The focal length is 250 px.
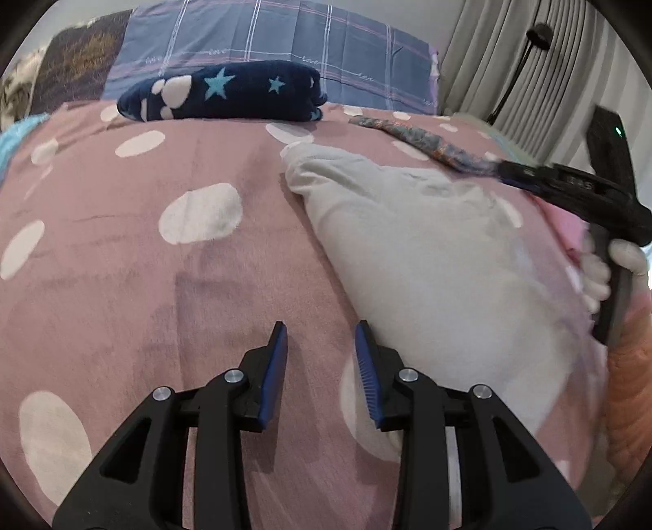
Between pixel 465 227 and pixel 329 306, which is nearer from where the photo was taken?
pixel 329 306

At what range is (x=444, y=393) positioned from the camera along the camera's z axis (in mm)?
74

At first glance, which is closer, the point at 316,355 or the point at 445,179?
the point at 316,355

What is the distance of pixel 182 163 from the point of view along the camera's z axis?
19.9 cm

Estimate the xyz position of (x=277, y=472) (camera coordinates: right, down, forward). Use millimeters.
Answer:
(-19, 86, 77)

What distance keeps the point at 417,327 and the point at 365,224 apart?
7.1 centimetres

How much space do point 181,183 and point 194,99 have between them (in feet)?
0.727

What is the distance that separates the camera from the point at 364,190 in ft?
0.630

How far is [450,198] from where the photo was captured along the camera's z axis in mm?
246

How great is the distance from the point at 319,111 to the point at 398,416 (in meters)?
0.433

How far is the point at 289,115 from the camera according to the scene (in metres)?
0.312

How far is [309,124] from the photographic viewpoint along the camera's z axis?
0.336 metres

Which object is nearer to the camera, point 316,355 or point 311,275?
point 316,355

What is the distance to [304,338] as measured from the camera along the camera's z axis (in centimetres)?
12.2

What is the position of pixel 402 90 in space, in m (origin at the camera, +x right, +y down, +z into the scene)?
(0.362, -0.797, 0.904)

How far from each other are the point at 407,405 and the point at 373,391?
0.045 feet

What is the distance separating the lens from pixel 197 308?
116 millimetres

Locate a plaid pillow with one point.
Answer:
(285, 44)
